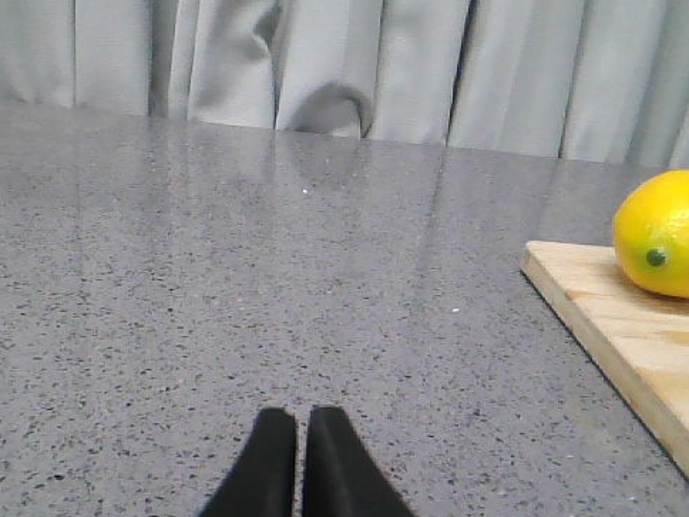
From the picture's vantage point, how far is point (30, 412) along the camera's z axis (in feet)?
0.800

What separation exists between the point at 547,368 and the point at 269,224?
0.680 ft

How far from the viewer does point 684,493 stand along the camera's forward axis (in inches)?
9.96

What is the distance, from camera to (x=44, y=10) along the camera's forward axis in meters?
0.653

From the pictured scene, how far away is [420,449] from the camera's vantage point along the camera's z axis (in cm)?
25.5

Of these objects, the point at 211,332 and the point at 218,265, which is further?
the point at 218,265

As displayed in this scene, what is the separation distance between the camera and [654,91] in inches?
29.41

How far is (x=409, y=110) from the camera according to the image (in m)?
0.722

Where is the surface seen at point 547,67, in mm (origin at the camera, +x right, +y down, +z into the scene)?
(200, -189, 711)

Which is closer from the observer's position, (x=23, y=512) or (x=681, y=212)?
(x=23, y=512)

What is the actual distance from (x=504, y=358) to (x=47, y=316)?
207 millimetres

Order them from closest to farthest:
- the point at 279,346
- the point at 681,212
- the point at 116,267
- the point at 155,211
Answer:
the point at 279,346, the point at 681,212, the point at 116,267, the point at 155,211

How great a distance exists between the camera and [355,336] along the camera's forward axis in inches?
12.88

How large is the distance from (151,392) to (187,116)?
1.608 feet

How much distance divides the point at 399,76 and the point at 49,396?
1.771ft

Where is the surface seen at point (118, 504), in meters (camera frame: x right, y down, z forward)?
(-0.068, 0.074, 0.209)

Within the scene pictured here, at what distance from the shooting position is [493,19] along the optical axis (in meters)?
0.689

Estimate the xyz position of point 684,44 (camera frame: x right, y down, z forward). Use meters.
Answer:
(0.339, -0.214, 0.730)

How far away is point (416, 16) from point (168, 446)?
1.833 feet

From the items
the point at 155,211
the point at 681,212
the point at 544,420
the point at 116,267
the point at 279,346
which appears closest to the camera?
the point at 544,420

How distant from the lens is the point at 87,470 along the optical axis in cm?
22.1

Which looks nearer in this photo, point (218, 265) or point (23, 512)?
point (23, 512)

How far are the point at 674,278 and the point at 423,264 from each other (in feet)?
0.444
